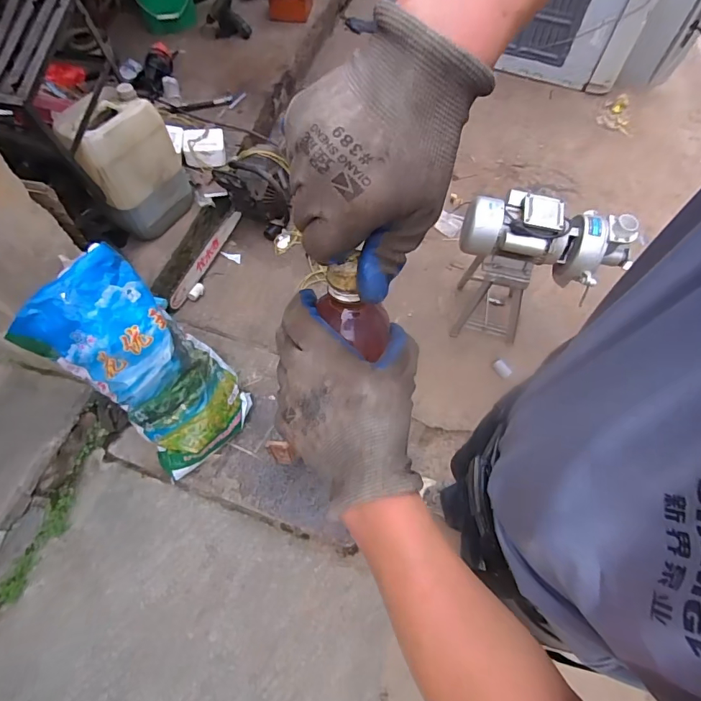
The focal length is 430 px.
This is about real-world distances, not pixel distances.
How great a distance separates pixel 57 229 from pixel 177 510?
0.797 m

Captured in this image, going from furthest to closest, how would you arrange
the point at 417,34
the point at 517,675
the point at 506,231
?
the point at 506,231 > the point at 517,675 > the point at 417,34

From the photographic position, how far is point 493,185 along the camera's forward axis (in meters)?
1.917

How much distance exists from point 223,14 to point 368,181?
2562 millimetres

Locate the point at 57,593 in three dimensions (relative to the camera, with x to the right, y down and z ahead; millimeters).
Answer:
(-769, 640, 1095)

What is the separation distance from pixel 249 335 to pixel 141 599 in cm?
83.4

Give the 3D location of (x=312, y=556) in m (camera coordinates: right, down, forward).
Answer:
(-0.109, 0.587, 1.190)

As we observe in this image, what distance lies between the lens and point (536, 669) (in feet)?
0.902

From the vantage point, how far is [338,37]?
93.22 inches

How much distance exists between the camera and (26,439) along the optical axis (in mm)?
1165

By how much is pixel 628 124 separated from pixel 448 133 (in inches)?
99.12

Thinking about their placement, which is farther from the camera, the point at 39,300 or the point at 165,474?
the point at 165,474

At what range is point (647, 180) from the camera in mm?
2027

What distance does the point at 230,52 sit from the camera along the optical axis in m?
2.131

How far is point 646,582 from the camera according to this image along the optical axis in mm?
239

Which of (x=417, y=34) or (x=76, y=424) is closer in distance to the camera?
(x=417, y=34)

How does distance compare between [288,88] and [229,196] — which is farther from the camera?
[288,88]

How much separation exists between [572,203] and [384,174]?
2.006 meters

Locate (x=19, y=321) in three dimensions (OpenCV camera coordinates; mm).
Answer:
(-783, -66, 1016)

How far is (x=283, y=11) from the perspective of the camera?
2.215 meters

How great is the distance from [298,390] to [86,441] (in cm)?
126.0

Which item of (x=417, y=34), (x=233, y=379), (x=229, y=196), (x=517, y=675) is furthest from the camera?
(x=229, y=196)

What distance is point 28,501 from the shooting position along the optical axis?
3.632 ft
